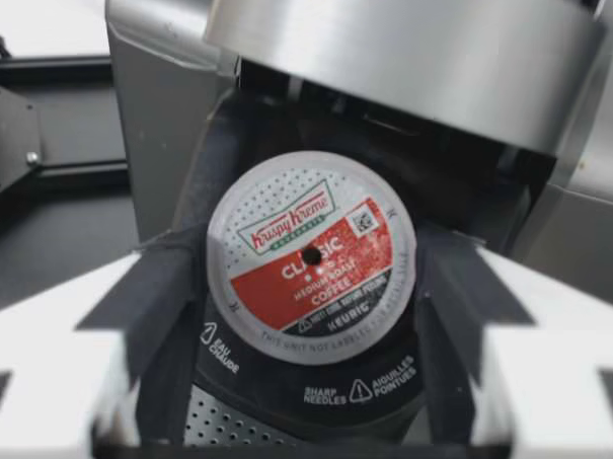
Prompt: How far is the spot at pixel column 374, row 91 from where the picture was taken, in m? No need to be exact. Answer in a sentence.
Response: Judging by eye, the spot at pixel column 374, row 91 is 0.13 m from the camera.

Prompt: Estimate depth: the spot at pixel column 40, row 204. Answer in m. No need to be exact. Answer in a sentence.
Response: The camera is separated from the spot at pixel column 40, row 204 by 0.53 m.

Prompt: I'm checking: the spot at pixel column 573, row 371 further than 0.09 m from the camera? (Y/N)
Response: N

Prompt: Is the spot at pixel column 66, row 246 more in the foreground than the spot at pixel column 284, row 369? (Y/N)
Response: N

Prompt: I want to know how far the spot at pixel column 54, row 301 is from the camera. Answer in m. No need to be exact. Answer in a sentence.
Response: The camera sees the spot at pixel column 54, row 301 at a depth of 0.08 m.

